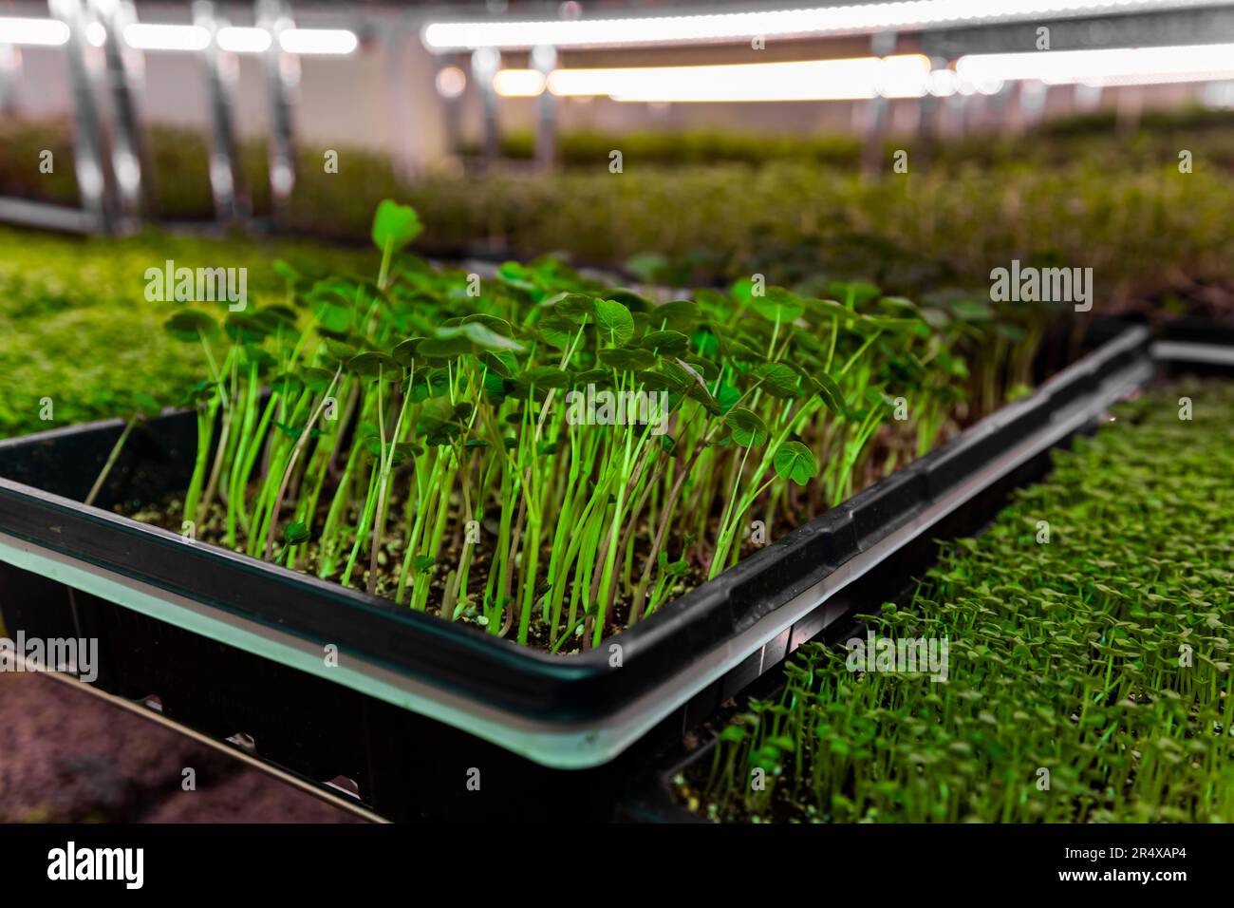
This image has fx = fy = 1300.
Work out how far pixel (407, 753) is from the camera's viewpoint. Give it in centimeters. Around 53.3 cm.
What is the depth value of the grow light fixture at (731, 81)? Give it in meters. Close to 2.343 m.
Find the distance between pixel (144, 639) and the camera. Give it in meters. Approximately 0.608 m.
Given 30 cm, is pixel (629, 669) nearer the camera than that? no
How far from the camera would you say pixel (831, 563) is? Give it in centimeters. Roughly 61.0 cm.
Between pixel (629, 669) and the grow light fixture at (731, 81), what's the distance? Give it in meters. Around 2.004 m.
